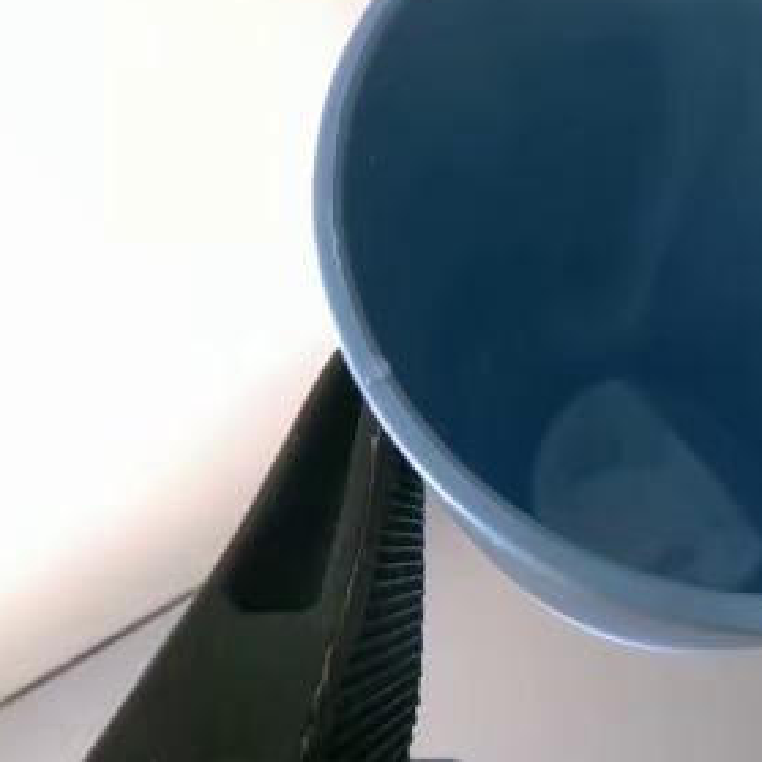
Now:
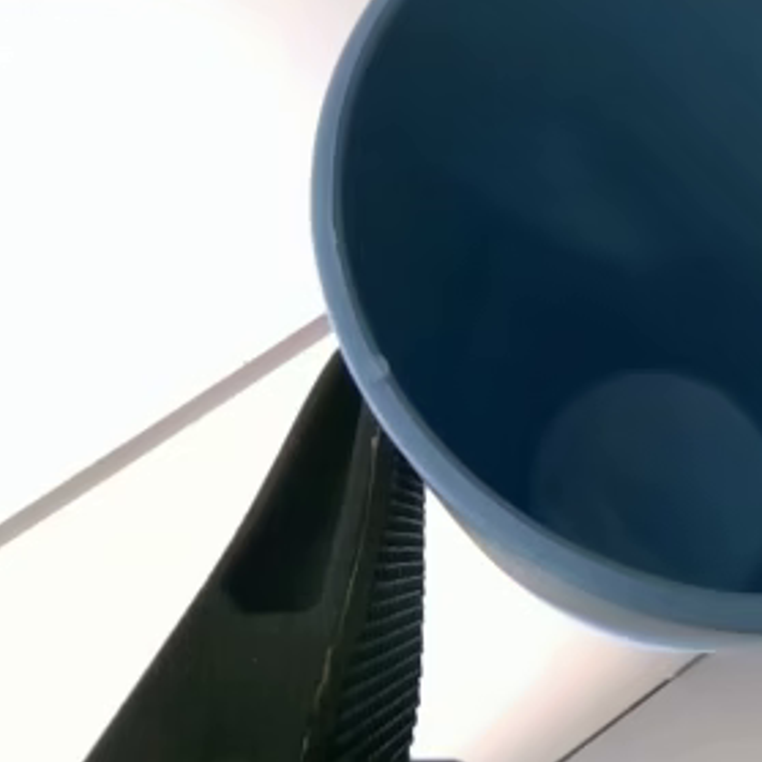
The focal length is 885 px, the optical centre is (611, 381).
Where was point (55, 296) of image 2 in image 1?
out of view
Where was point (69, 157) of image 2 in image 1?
out of view
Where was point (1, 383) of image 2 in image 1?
out of view
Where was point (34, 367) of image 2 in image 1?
out of view
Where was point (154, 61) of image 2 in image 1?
out of view
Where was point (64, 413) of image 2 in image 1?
out of view
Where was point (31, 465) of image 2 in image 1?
out of view
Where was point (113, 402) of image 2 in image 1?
out of view
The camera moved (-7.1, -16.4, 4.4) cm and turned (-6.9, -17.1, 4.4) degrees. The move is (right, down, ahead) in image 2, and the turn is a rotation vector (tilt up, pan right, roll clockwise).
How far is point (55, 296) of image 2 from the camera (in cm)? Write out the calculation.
Match in image 1: out of view, so can't triangulate
Estimated depth ≈ 48.7 cm
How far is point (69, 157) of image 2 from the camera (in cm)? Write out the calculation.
Match in image 1: out of view, so can't triangulate
Estimated depth ≈ 46.5 cm
